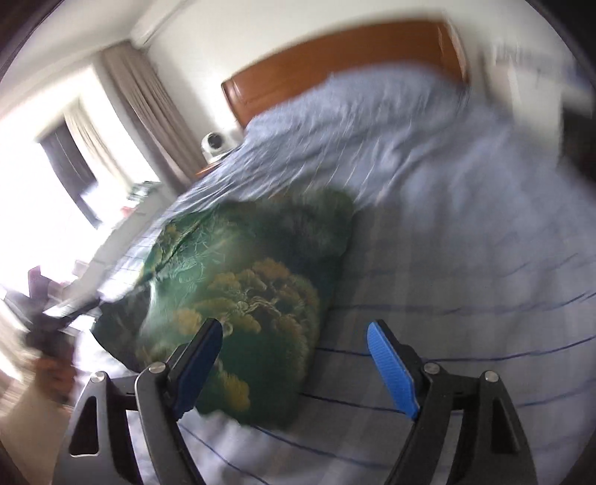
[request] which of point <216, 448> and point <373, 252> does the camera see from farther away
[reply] point <373, 252>
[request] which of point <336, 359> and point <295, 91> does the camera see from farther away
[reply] point <295, 91>
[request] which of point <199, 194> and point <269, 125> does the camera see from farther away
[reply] point <269, 125>
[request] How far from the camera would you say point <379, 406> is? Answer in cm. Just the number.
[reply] 13.7
